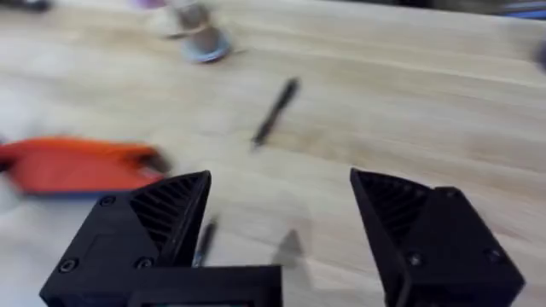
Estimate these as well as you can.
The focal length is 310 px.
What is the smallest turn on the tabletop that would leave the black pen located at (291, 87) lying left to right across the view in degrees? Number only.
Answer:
60
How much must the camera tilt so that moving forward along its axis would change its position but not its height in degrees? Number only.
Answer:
65
